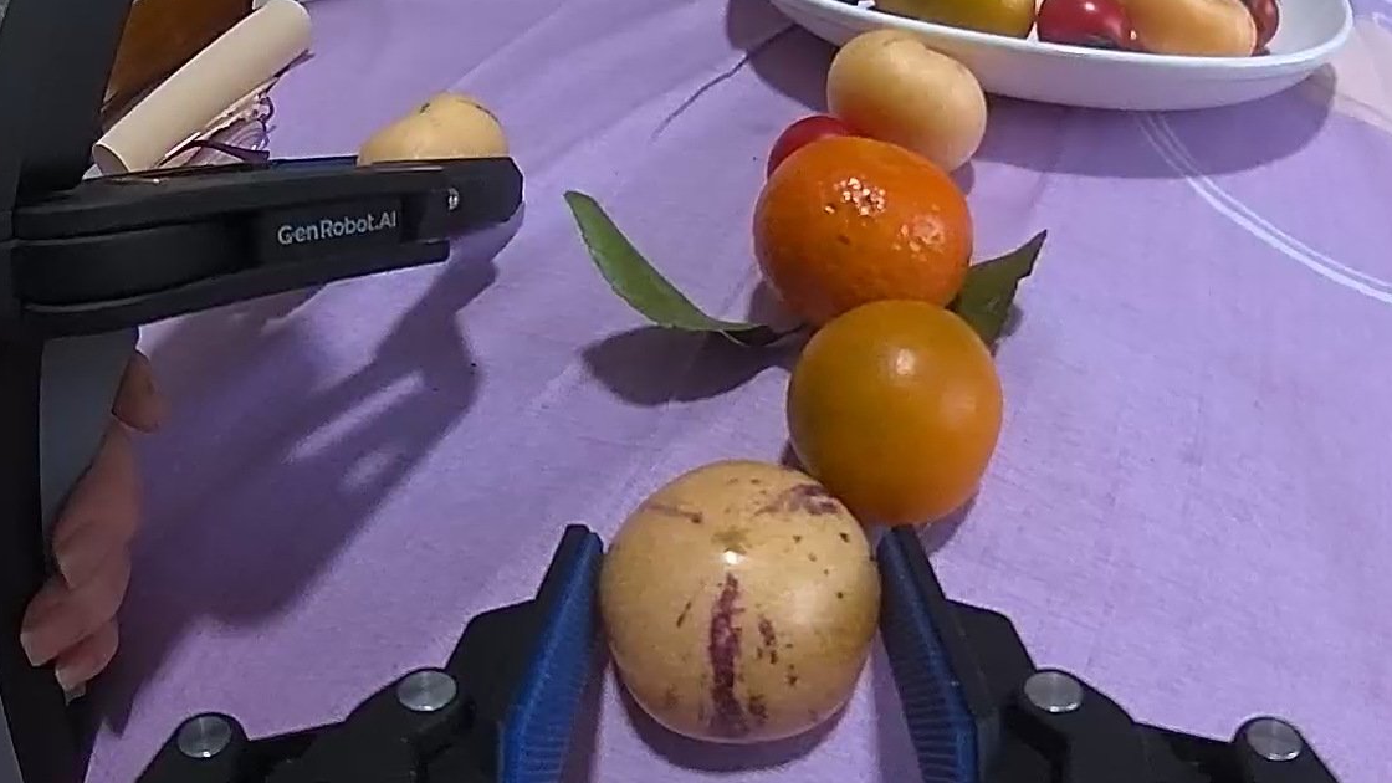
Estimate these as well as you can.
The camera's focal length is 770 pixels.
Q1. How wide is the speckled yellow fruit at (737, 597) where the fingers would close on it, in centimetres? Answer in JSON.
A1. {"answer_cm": 4.2}

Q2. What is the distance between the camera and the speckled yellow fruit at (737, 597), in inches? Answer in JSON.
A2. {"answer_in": 3.9}

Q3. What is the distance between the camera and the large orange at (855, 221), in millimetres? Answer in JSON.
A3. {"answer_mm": 147}

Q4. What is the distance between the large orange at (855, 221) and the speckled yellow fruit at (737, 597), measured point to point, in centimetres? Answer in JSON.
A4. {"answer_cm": 7.9}

